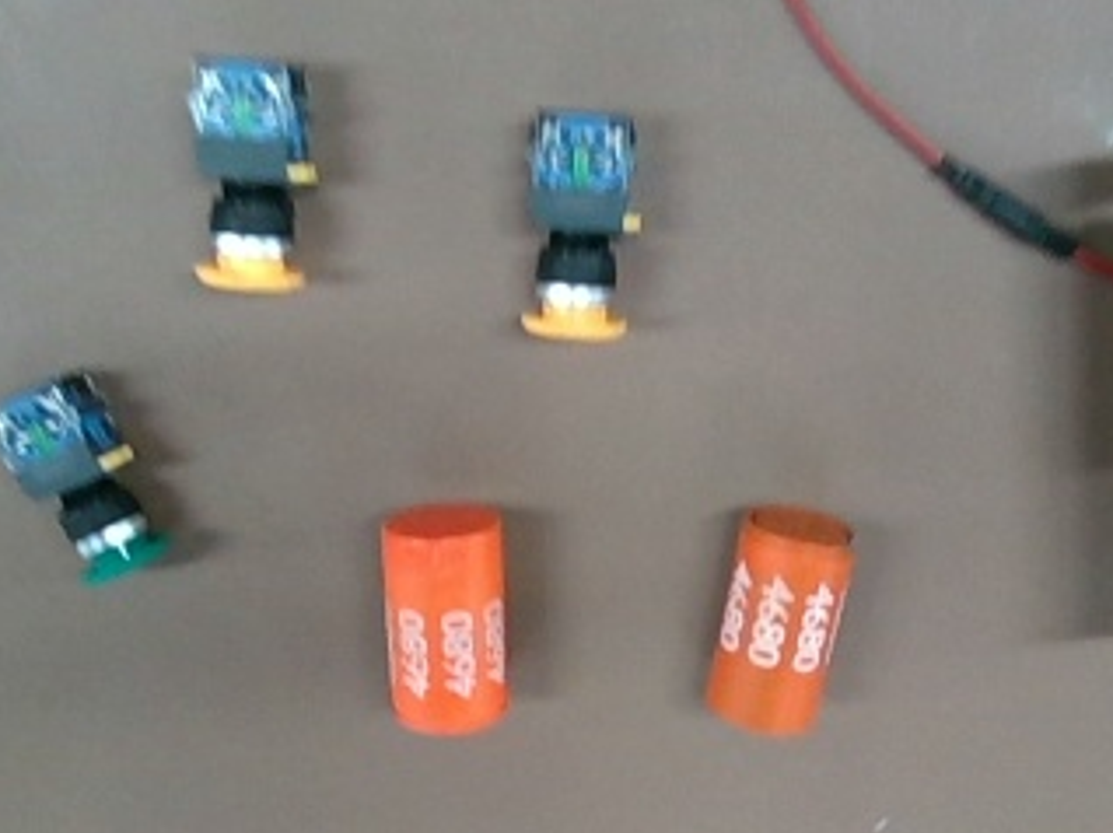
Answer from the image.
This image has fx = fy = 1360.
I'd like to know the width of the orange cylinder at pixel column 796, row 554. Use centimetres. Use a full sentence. The orange cylinder at pixel column 796, row 554 measures 4.1 centimetres across.
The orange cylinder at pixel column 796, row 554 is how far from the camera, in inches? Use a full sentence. The distance between the lens and the orange cylinder at pixel column 796, row 554 is 19.6 inches.
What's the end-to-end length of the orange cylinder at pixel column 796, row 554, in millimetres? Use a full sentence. End to end, the orange cylinder at pixel column 796, row 554 spans about 86 millimetres.
